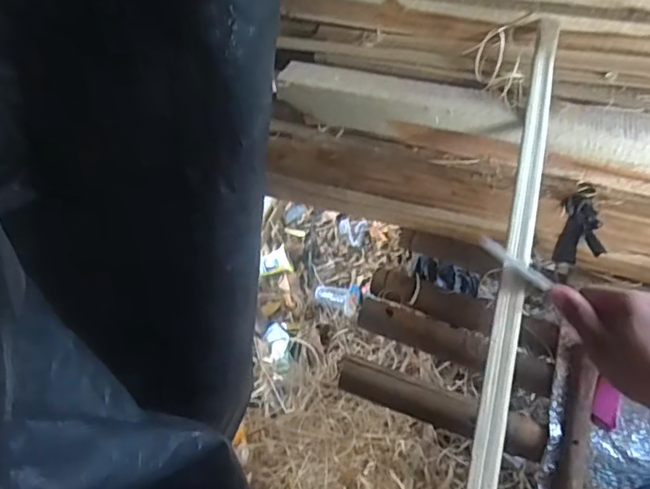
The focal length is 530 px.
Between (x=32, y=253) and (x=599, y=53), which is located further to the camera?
(x=599, y=53)

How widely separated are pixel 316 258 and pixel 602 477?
852mm

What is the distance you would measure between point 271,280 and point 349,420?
428 mm

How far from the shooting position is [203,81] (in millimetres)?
350

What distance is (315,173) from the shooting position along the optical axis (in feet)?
2.25

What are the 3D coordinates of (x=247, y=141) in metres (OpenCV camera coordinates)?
(-0.056, -0.075, 0.381)

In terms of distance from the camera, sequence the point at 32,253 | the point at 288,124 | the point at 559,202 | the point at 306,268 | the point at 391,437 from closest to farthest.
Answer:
the point at 32,253
the point at 559,202
the point at 288,124
the point at 391,437
the point at 306,268

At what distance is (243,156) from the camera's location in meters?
0.39

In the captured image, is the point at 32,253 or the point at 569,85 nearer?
the point at 32,253

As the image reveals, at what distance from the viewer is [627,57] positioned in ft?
1.97

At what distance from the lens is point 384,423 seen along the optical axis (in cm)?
97.0

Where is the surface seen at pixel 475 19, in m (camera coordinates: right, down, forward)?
(0.182, -0.273, 0.640)

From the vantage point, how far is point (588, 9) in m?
0.59

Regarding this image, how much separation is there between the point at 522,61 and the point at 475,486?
1.491 ft

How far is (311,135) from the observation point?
0.68 metres

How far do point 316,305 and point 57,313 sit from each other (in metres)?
0.86

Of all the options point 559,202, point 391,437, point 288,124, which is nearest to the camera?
point 559,202

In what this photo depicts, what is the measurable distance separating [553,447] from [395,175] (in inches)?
13.64

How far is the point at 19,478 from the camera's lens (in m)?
0.28

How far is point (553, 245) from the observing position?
63.0cm

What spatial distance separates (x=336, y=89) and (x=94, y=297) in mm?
355

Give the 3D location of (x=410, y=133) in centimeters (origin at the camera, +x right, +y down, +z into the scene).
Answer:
(10.2, -13.2, 62.8)
